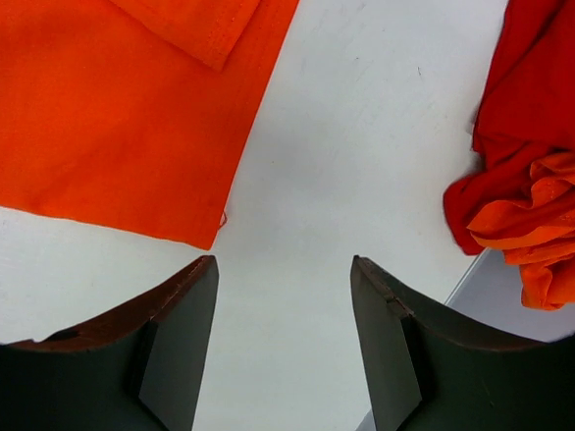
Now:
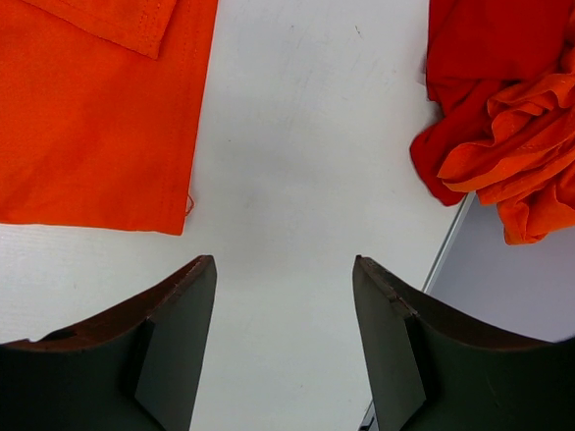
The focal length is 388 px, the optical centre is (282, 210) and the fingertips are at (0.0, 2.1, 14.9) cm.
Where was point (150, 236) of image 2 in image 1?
[178, 246]
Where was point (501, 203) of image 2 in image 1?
[526, 266]
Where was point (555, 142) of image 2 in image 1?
out of view
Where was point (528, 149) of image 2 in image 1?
[567, 221]
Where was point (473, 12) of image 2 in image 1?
[537, 73]
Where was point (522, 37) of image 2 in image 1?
out of view
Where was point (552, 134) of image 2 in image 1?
out of view
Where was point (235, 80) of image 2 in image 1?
[291, 103]
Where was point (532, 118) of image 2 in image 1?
[573, 188]
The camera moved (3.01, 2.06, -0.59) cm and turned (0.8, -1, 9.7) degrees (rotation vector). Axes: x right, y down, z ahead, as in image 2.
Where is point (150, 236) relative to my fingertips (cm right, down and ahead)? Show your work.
Same point in image 1: (178, 246)
Lens distortion: small
Without the rotation = (178, 246) rotated by (-0.8, 1, -9.7) degrees = (193, 268)
Disparity in x = 193 − 150 = 43 px
Pixels from centre = 193 − 282 = -89 px
Depth = (focal length × move right − pixels from centre × move ahead) ÷ disparity = (388 × 3.01 − (-89) × (-0.59)) ÷ 43 = (1167.88 − 52.51) ÷ 43 = 1115.37 ÷ 43 = 25.9 cm
Right of the camera = (x − centre x) × depth ÷ focal length = (150 − 282) × 25.9 ÷ 388 = -8.8 cm
Down from the camera = (y − centre y) × depth ÷ focal length = (236 − 210) × 25.9 ÷ 388 = 1.7 cm
Offset = (right, down, depth) − fingertips = (-8.8, 1.7, 25.9) − (0.0, 2.1, 14.9) = (-8.8, -0.4, 11.0) cm
Between the fingers? no
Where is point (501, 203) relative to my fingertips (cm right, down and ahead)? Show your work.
Same point in image 1: (526, 266)
Lens distortion: small
Without the rotation = (526, 266) rotated by (-0.8, 1, -9.7) degrees = (542, 229)
Disparity in x = 542 − 501 = 41 px
Pixels from centre = 542 − 282 = 260 px
Depth = (focal length × move right − pixels from centre × move ahead) ÷ disparity = (388 × 3.01 − 260 × (-0.59)) ÷ 41 = (1167.88 − (-153.4)) ÷ 41 = 1321.28 ÷ 41 = 32.2 cm
Right of the camera ≈ 18.4 cm
Down from the camera ≈ -0.6 cm
Offset = (right, down, depth) − fingertips = (18.4, -0.6, 32.2) − (0.0, 2.1, 14.9) = (18.4, -2.7, 17.3) cm
Between the fingers? no
